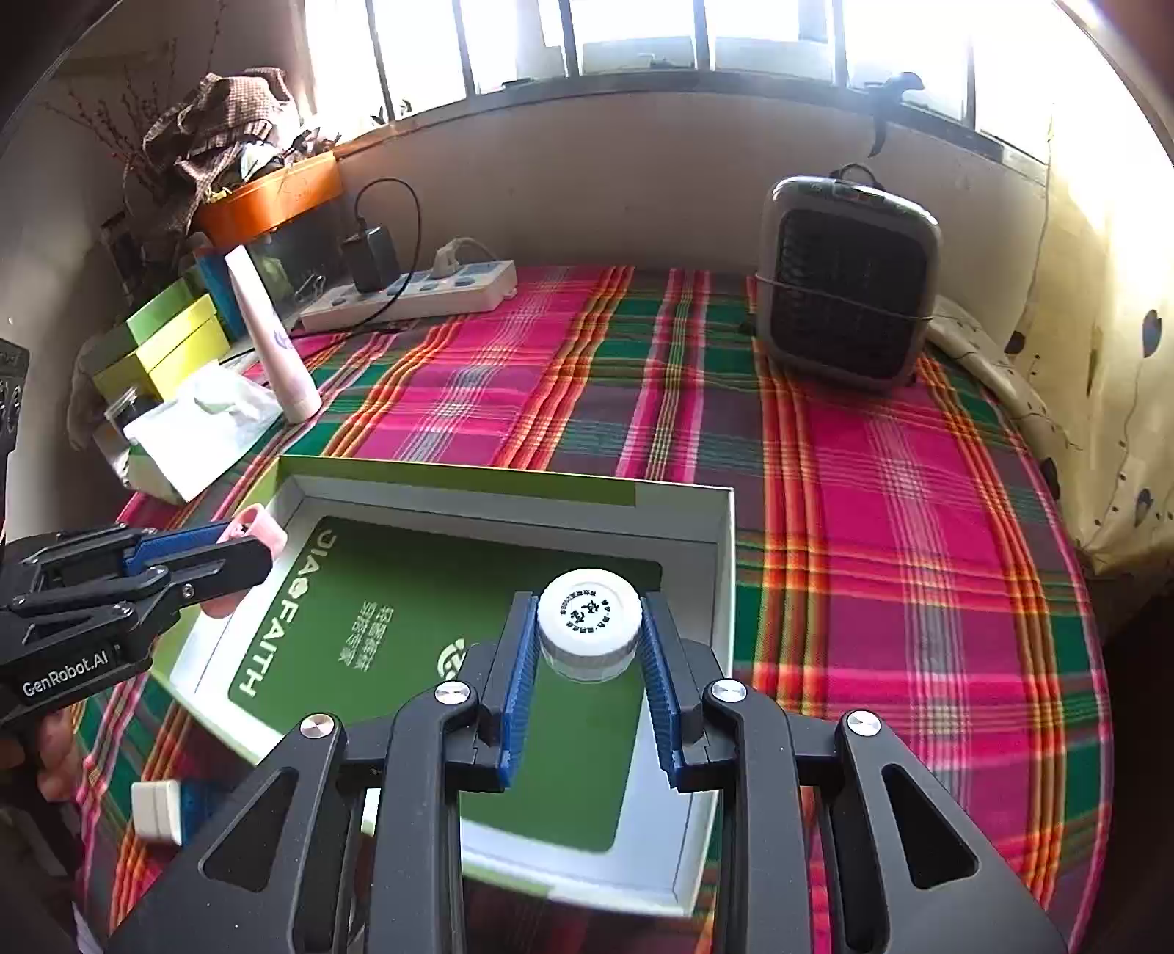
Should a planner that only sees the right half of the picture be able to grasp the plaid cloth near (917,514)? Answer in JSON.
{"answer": "yes"}
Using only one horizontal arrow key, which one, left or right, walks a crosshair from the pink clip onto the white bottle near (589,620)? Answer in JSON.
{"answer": "right"}
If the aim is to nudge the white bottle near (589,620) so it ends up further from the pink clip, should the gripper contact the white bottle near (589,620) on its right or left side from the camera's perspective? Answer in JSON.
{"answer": "left"}
